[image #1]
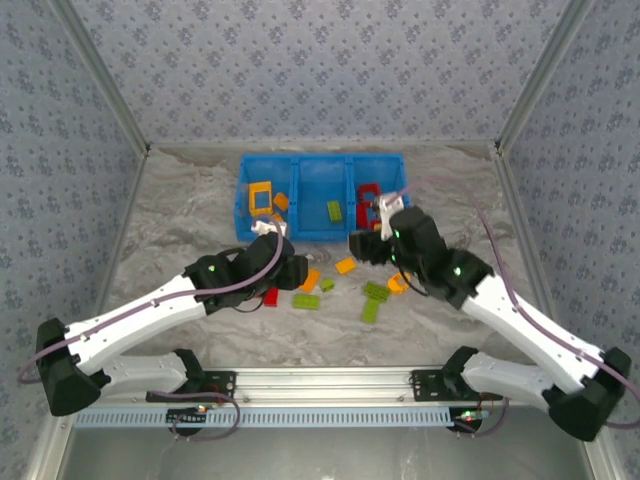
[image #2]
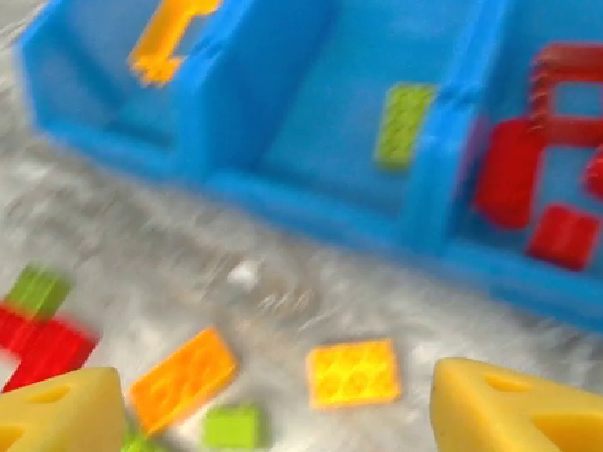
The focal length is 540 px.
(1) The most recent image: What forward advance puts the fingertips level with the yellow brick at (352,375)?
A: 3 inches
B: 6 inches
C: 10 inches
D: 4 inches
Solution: B
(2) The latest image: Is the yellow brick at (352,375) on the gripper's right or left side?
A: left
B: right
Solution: B
